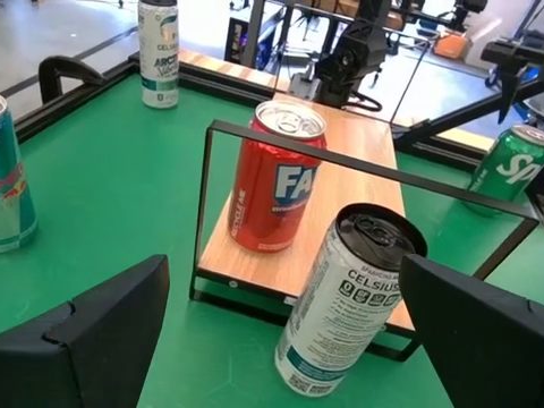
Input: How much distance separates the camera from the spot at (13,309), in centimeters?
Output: 28.1 centimeters.
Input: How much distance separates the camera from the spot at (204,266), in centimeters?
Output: 30.6 centimeters.
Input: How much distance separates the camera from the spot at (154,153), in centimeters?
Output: 48.7 centimeters.
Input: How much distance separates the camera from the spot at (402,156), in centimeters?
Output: 65.7 centimeters.
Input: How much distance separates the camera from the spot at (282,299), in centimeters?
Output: 31.1 centimeters.
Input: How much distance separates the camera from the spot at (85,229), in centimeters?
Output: 36.2 centimeters.
